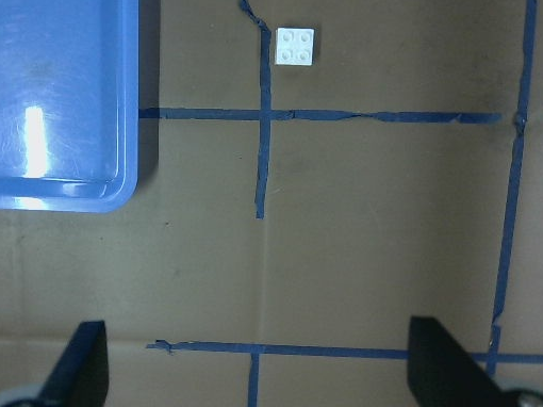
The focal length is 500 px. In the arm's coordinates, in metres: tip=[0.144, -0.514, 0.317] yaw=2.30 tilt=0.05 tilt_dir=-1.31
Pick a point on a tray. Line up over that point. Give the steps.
Tray: pixel (132, 55)
Spot straight below the gripper: (246, 181)
Error right in the image ≈ -0.097 m
Error up in the image ≈ 0.119 m
Image right, in the arm's axes = (cos(yaw), sin(yaw)) = (cos(2.30), sin(2.30)) = (-0.666, 0.746)
Image up, in the arm's axes = (-sin(yaw), cos(yaw)) = (-0.746, -0.666)
Move = error right * image right + error up * image up = -0.097 * (-0.666, 0.746) + 0.119 * (-0.746, -0.666) = (-0.024, -0.152) m
Goal = tip + move = (0.144, -0.514) + (-0.024, -0.152) = (0.120, -0.666) m
Length of the move = sqrt((-0.024)^2 + (-0.152)^2) = 0.154 m
Already lined up (within 0.02 m)? 0.154 >= 0.02, so no
